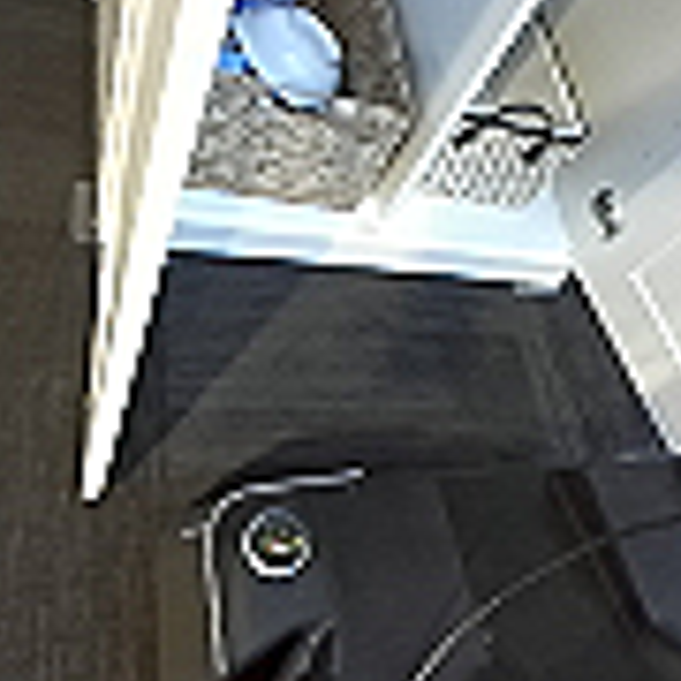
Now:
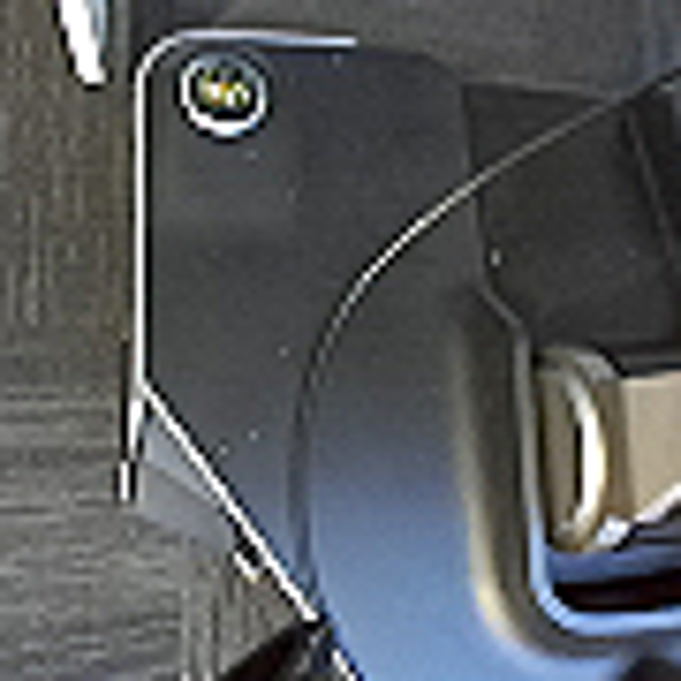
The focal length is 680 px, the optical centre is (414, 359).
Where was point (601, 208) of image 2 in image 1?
[555, 570]
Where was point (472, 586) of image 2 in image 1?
out of view
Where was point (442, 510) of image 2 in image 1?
out of view
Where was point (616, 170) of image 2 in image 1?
[557, 534]
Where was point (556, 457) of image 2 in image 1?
out of view
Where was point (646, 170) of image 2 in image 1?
[579, 530]
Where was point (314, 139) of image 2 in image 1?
[345, 567]
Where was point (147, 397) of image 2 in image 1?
out of view
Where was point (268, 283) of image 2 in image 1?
out of view
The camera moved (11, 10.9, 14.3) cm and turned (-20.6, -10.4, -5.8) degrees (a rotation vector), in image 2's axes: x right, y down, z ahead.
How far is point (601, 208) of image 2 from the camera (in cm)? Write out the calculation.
In image 1: (555, 570)
Lens distortion: small
With the camera's turn undone = (555, 570) rotated by (20.6, 10.4, 5.8) degrees = (671, 343)
Disparity in y = 343 - 208 = 135 px
Pixels from centre = 343 - 359 = -16 px
Depth = (focal length * move down - pixels from centre * move ahead) / disparity = (680 * 10.9 - (-16) * 14.3) / 135 = (7412 - (-228.8)) / 135 = 7640.8 / 135 = 56.6 cm
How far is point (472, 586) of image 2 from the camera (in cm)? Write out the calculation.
In image 1: out of view, so can't triangulate
Depth by eye: about 41.2 cm
